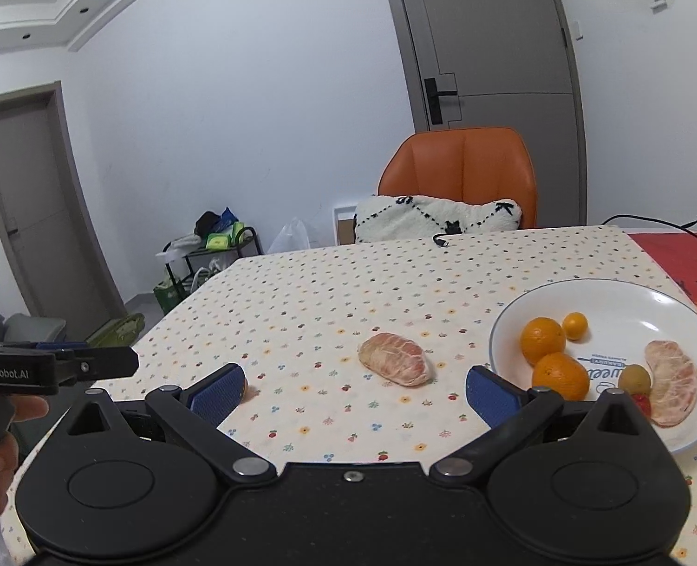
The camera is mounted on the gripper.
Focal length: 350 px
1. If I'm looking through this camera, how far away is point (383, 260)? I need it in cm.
52.1 centimetres.
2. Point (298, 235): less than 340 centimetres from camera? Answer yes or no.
Yes.
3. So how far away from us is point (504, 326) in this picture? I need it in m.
0.255 metres.
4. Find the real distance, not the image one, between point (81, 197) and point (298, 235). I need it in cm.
189.0 centimetres.
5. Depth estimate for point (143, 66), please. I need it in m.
1.673 metres.
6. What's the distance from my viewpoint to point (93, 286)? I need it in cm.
225.5 centimetres.
